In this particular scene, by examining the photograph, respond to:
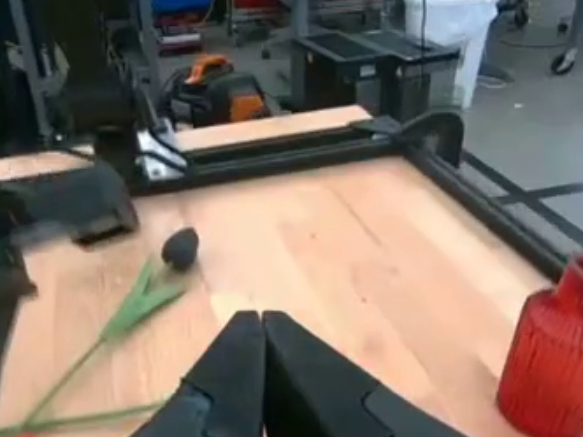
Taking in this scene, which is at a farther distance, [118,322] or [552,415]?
[118,322]

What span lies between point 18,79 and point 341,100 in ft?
5.312

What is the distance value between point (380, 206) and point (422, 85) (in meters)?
1.821

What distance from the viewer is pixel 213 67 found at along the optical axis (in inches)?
77.63

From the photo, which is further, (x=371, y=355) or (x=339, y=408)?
(x=371, y=355)

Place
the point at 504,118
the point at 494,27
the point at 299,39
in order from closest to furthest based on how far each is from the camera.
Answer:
the point at 299,39 → the point at 504,118 → the point at 494,27

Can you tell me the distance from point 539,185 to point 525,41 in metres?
2.093

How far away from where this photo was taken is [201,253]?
0.582 meters

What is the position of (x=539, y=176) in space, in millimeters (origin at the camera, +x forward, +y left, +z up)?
(2560, -1028, 174)

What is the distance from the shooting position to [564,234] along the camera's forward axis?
2.183 meters

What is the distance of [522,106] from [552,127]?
0.945ft

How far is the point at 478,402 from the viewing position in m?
0.426

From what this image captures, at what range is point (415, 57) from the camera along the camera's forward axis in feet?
7.509

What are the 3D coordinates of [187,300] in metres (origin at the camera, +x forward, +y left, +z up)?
(0.517, 0.098, -0.077)

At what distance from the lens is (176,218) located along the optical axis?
640mm

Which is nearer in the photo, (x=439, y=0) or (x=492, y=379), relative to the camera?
(x=492, y=379)

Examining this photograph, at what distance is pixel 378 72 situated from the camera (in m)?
2.304

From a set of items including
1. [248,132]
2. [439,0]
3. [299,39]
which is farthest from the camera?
[439,0]

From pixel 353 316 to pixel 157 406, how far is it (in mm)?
187

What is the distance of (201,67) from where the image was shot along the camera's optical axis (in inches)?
76.39

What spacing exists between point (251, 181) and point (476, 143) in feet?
7.724

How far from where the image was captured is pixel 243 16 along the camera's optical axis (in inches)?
172.59

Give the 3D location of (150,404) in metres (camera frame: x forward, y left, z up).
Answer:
(0.410, 0.106, -0.139)
